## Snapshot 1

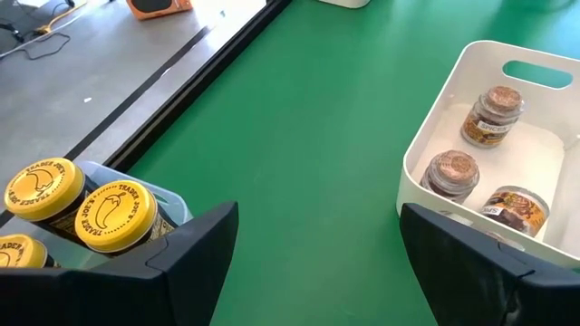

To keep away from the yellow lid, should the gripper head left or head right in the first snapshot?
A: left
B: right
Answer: B: right
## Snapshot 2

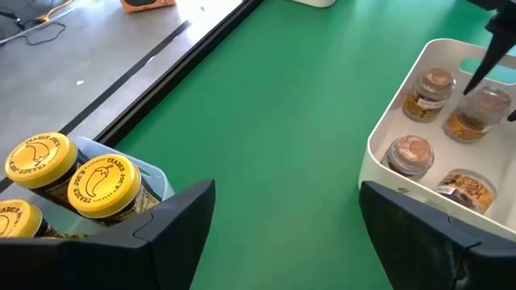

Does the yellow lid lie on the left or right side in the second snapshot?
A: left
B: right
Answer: A: left
